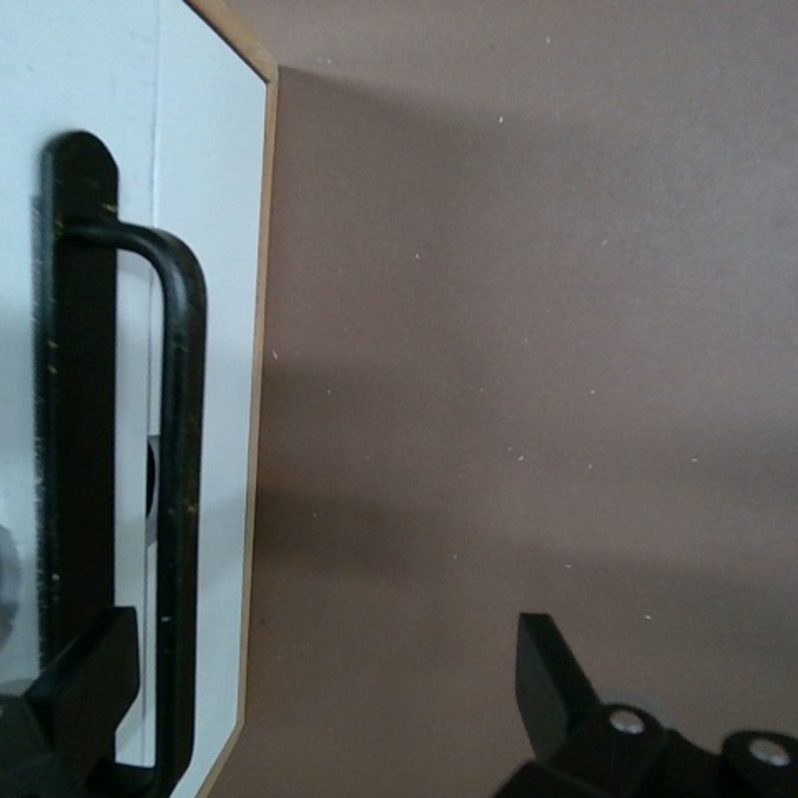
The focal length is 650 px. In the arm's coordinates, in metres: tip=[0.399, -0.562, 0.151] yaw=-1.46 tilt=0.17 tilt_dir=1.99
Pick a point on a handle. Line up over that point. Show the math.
Handle: at (88, 233)
Going straight down, the gripper lands at: (402, 483)
Gap right in the picture ≈ -0.061 m
Gap up in the picture ≈ 0.107 m
Picture right, in the arm's axes = (cos(yaw), sin(yaw)) = (cos(-1.46), sin(-1.46)) = (0.111, -0.994)
Picture up, in the arm's axes = (-sin(yaw), cos(yaw)) = (0.994, 0.111)
Move = gap right × picture right + gap up × picture up = -0.061 × (0.111, -0.994) + 0.107 × (0.994, 0.111) = (0.100, 0.073) m
Target = tip + move = (0.399, -0.562) + (0.100, 0.073) = (0.499, -0.489) m
Distance to move = √(0.100² + 0.073²) = 0.124 m
Lined up before moving (within 0.02 m)? 0.124 ≥ 0.02, so no
